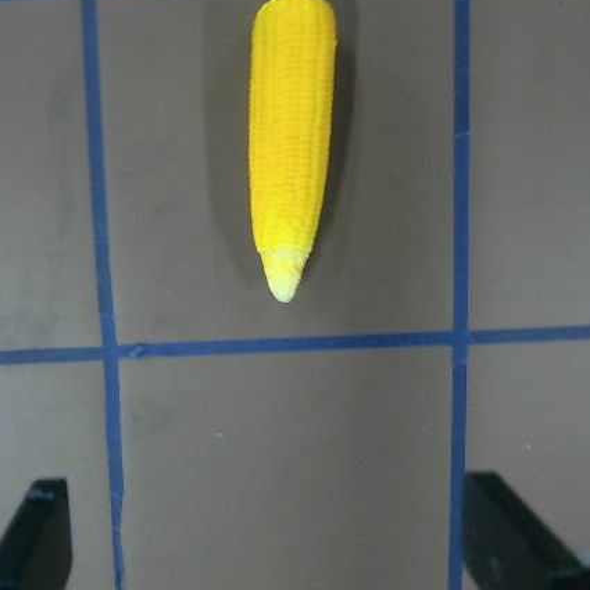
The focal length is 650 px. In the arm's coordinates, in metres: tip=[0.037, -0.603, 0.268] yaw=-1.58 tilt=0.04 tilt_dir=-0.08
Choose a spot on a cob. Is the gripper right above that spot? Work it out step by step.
Cob: pixel (292, 35)
Going straight down, the gripper lands at: (234, 316)
Offset right in the picture ≈ 0.034 m
Offset up in the picture ≈ 0.169 m
Picture right, in the arm's axes = (cos(yaw), sin(yaw)) = (cos(-1.58), sin(-1.58)) = (-0.009, -1.000)
Picture up, in the arm's axes = (-sin(yaw), cos(yaw)) = (1.000, -0.009)
Move = offset right × picture right + offset up × picture up = 0.034 × (-0.009, -1.000) + 0.169 × (1.000, -0.009) = (0.169, -0.036) m
Goal = tip + move = (0.037, -0.603) + (0.169, -0.036) = (0.206, -0.639) m
Length of the move = √(0.169² + (-0.036)²) = 0.173 m
Lined up (within 0.02 m)? 0.173 ≥ 0.02, so no
